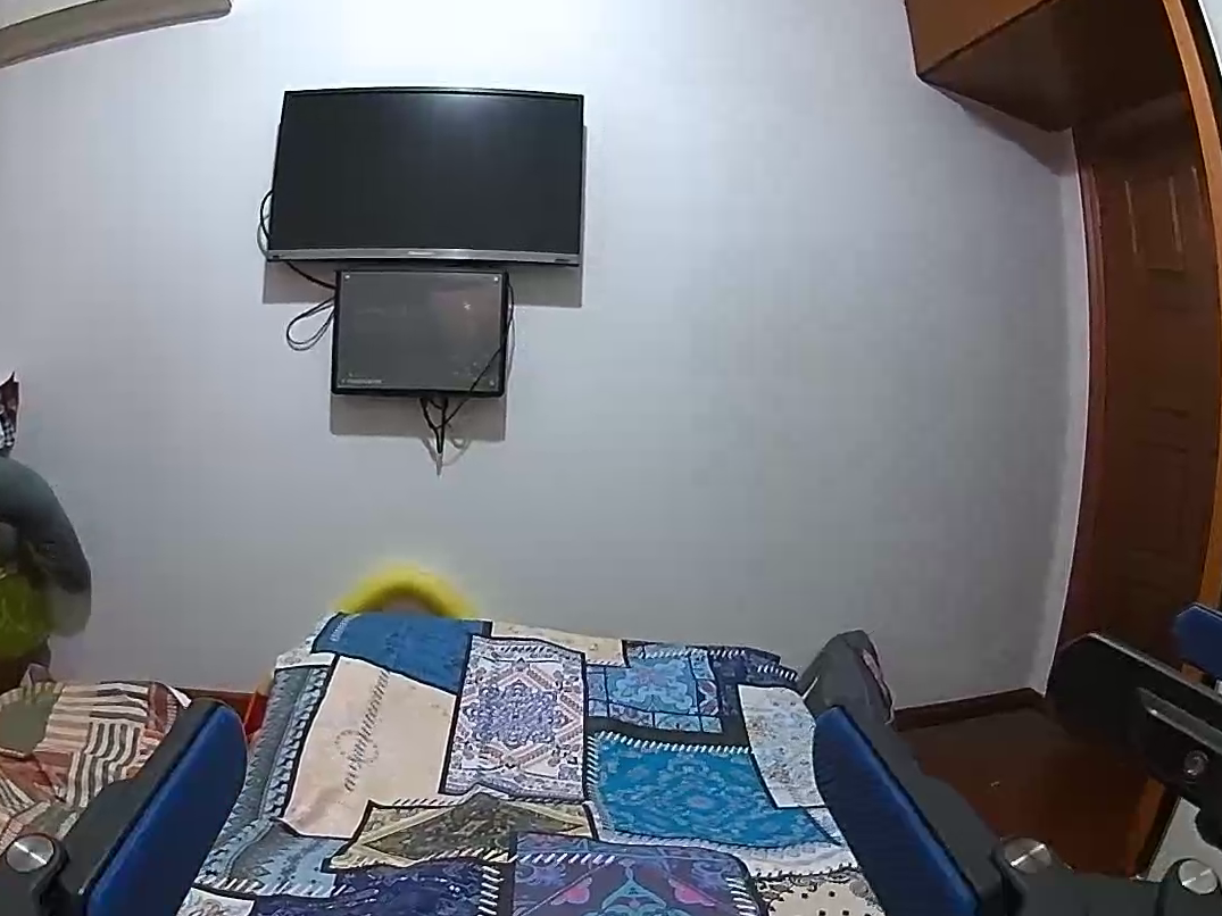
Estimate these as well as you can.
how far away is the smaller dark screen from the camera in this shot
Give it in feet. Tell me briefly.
Looks like 5.0 feet.
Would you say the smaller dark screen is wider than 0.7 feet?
yep
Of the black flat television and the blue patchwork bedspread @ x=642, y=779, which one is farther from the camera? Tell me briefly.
The farther one is the black flat television.
